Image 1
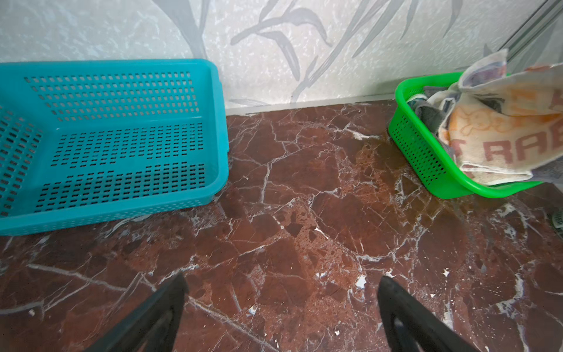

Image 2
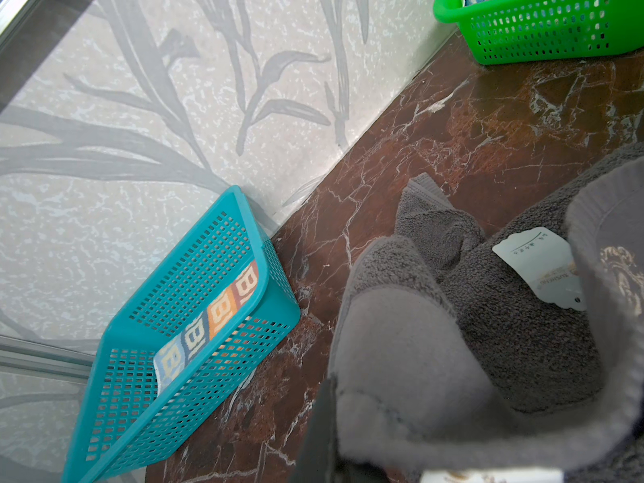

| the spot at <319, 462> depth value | 6.1 cm |
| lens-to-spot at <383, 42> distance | 47.1 cm |
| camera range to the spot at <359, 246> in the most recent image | 36.6 cm |
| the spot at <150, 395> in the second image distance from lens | 46.4 cm |
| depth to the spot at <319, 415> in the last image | 7.6 cm |
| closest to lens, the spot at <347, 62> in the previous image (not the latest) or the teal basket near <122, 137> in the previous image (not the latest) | The teal basket near <122, 137> in the previous image (not the latest) |
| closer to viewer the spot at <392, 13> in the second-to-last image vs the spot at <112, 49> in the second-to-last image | The spot at <112, 49> in the second-to-last image |
